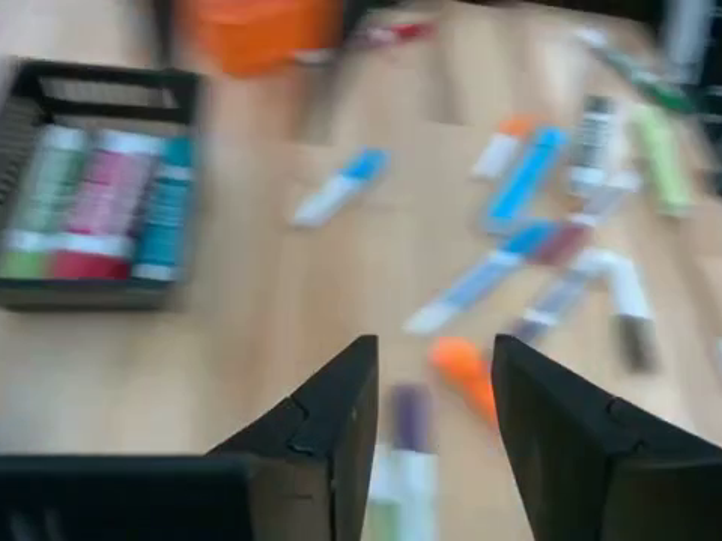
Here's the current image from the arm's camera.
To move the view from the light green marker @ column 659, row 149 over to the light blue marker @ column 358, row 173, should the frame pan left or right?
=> Left
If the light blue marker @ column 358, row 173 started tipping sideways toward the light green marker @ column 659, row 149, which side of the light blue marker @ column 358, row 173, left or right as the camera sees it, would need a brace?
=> Right
